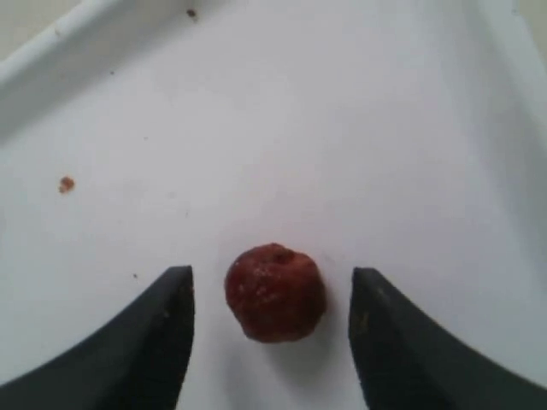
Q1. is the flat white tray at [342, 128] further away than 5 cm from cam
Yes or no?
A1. Yes.

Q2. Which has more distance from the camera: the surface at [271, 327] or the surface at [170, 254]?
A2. The surface at [170, 254].

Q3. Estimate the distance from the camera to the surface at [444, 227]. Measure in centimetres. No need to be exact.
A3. Approximately 12 cm.

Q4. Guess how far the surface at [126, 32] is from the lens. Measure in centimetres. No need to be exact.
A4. Approximately 13 cm.

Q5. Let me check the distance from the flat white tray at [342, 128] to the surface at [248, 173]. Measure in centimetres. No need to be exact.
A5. Approximately 3 cm.

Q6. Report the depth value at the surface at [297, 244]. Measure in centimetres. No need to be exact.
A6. Approximately 13 cm.

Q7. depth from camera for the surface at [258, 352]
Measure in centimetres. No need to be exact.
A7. Approximately 14 cm.

